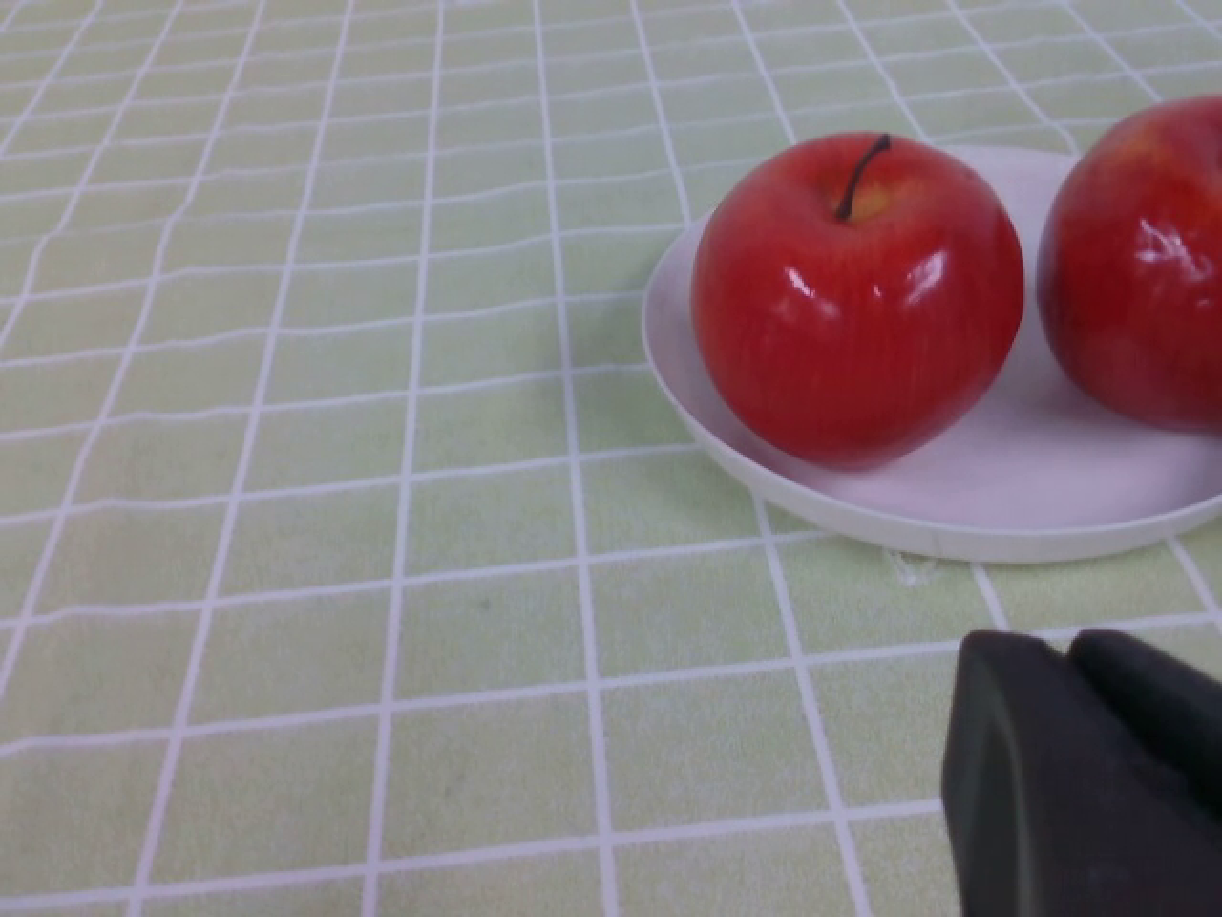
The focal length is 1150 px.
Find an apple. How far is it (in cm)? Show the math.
Position in the image: (858, 295)
Edge pixels: (717, 388), (1000, 200)
Span in the image = √((1000 - 717)² + (388 - 200)²) = 340 px
Actual span ≈ 8.1 cm
Distance = focal length × actual span / span in the image = 1150 × 8.1 / 340 = 27.4 cm
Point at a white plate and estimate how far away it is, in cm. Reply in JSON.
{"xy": [993, 505], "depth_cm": 29.6}
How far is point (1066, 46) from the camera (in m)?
0.489
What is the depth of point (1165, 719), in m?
0.091
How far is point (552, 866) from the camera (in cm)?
23.6
